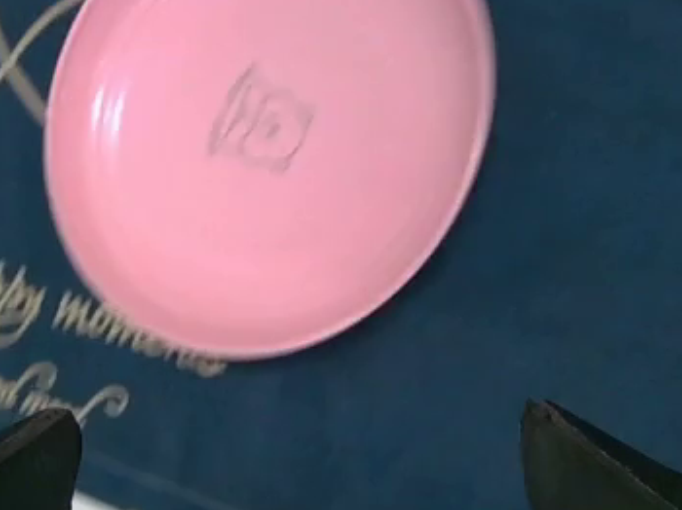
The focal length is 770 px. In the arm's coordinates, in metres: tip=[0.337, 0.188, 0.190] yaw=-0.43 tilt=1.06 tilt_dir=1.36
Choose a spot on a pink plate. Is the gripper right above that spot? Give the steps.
Pink plate: at (271, 98)
Going straight down, the gripper lands at: (468, 428)
Offset right in the image ≈ -0.076 m
Offset up in the image ≈ 0.141 m
Image right, in the arm's axes = (cos(yaw), sin(yaw)) = (cos(-0.43), sin(-0.43)) = (0.909, -0.417)
Image up, in the arm's axes = (-sin(yaw), cos(yaw)) = (0.417, 0.909)
Move = offset right · image right + offset up · image up = -0.076 · (0.909, -0.417) + 0.141 · (0.417, 0.909) = (-0.010, 0.160) m
Target = tip + move = (0.337, 0.188) + (-0.010, 0.160) = (0.327, 0.348) m
Length of the move = √((-0.010)² + 0.160²) = 0.160 m
Lined up (within 0.02 m)? 0.160 ≥ 0.02, so no
